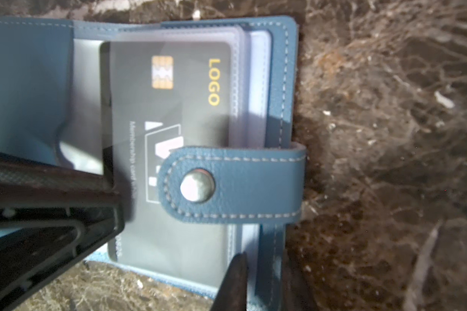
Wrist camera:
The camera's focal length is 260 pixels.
### Which half of the photo would you search to find the part of the card holder at <14, 53>, right or left?
Left.

### If this photo were turned upside down, which would then appear lower in it: the silver snap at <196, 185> or the black VIP credit card at <166, 85>?
The black VIP credit card.

